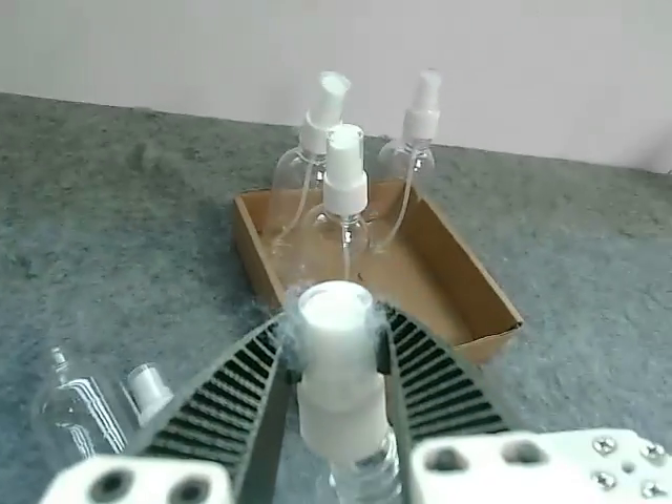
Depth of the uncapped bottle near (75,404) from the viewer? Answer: ~28.8 centimetres.
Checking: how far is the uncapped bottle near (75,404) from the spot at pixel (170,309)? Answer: ~8.5 centimetres.
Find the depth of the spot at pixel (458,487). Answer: ~6.8 centimetres.
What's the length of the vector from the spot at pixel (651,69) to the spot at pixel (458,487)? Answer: ~64.5 centimetres.
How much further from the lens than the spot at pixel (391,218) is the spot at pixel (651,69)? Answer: ~8.8 centimetres.
